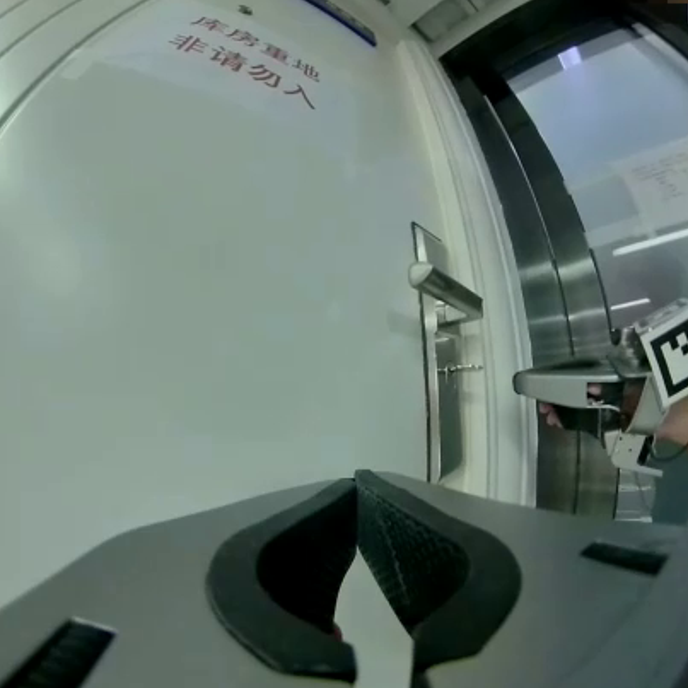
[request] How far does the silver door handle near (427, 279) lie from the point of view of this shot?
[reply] 19.6cm
